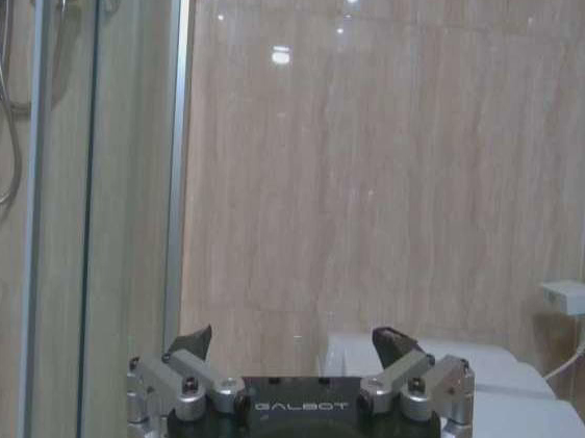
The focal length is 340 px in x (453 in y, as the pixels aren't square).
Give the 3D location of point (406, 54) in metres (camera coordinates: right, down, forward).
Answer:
(0.297, -0.327, 0.914)

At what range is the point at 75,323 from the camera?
0.419m

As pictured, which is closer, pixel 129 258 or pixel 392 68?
pixel 129 258

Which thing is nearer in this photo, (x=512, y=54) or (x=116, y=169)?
(x=116, y=169)

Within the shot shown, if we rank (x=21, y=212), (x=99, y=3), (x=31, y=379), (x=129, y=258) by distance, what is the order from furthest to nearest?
(x=21, y=212) > (x=129, y=258) > (x=99, y=3) > (x=31, y=379)

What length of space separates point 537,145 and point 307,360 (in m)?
0.746

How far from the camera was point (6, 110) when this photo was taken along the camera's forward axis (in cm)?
84.1

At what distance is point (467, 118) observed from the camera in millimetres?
921

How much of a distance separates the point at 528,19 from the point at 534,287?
53.2 cm

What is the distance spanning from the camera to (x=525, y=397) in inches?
21.24

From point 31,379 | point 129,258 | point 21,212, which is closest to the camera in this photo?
point 31,379

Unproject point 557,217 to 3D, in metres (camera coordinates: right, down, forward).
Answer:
(0.701, -0.001, 0.921)

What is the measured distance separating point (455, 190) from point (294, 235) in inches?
17.25

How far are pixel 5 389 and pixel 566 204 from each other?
59.90 inches

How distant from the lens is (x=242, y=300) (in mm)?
852

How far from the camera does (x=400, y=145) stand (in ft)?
2.972

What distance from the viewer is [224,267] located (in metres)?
0.856

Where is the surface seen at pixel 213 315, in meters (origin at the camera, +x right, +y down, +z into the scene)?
(-0.204, 0.184, 0.845)

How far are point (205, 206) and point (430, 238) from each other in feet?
1.936

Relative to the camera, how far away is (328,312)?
2.839ft

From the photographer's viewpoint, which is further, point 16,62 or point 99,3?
point 16,62

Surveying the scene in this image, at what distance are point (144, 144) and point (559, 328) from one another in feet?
3.552

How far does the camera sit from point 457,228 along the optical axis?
90.6cm
